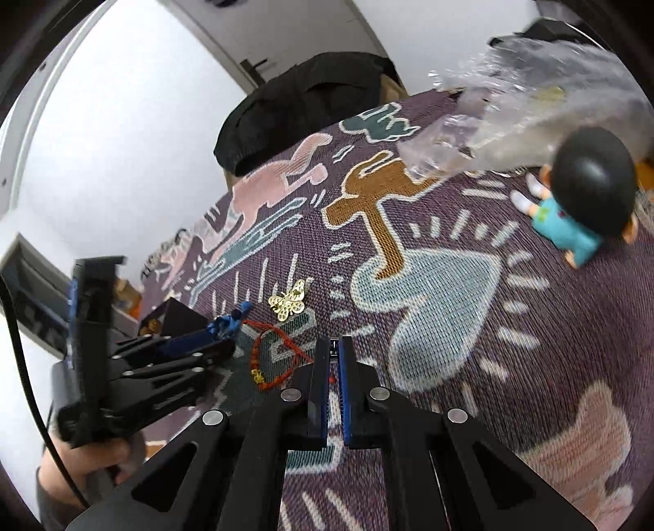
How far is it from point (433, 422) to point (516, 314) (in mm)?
101

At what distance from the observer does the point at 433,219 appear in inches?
7.65

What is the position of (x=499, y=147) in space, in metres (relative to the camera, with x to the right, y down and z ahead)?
(0.118, -0.093, 0.128)

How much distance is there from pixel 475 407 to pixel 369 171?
265mm

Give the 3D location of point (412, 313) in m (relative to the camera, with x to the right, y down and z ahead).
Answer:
(0.054, 0.021, 0.162)

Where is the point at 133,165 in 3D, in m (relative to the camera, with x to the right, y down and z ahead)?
(-1.415, -0.830, 1.238)

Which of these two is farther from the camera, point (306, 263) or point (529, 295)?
point (306, 263)

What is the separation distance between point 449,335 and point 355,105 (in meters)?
0.500

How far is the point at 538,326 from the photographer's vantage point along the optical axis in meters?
0.109

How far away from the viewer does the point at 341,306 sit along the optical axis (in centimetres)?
19.6

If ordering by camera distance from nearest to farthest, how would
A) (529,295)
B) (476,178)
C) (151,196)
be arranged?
(529,295), (476,178), (151,196)

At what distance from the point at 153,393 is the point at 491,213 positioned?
0.272 m

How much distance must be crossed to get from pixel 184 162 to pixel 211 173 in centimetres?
22.2

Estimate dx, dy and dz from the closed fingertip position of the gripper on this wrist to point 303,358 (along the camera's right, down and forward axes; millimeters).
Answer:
(-23, 23, 59)

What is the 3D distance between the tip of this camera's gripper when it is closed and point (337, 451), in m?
0.070

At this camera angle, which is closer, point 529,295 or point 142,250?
point 529,295

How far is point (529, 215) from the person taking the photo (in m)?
0.141

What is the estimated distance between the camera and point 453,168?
0.558 ft

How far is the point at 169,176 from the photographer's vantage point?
1.401 meters

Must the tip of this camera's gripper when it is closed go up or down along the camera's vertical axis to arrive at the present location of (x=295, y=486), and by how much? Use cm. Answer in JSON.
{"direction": "down", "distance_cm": 10.3}

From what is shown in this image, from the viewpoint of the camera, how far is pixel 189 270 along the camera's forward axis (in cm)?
42.6

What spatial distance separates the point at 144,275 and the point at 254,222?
1963 mm

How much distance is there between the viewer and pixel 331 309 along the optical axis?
0.200 m

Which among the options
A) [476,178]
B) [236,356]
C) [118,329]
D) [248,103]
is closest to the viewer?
[476,178]

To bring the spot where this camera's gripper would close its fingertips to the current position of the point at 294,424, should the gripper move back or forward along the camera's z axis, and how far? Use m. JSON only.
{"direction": "back", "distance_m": 0.061}

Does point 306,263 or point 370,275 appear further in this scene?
point 306,263

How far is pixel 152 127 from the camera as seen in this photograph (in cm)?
111.1
